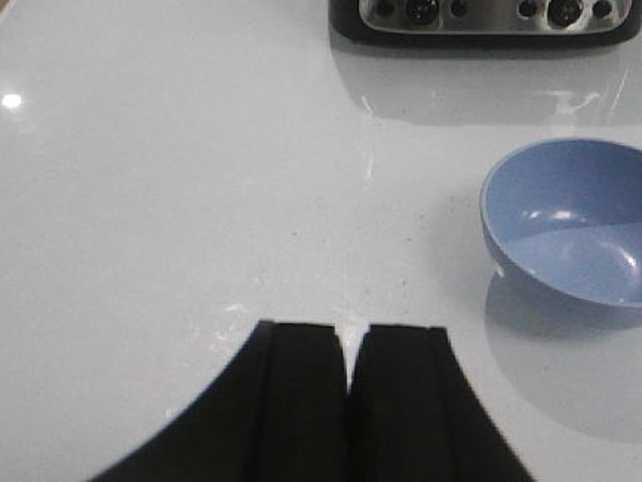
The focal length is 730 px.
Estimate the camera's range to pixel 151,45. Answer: ~64.6 cm.
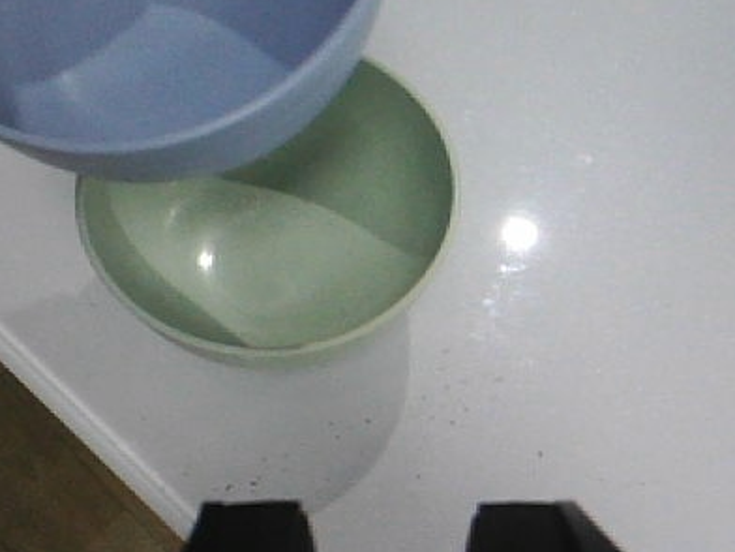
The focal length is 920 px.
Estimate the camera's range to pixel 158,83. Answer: ~29.6 cm.
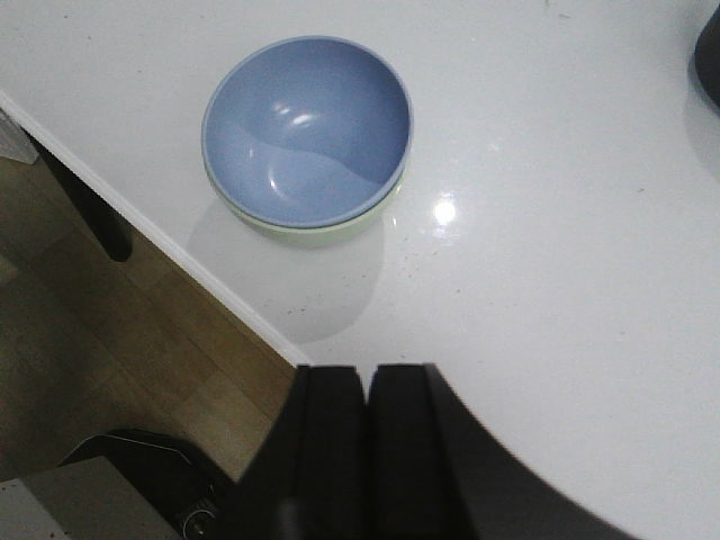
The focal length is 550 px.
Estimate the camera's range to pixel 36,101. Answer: ~45.0 cm.
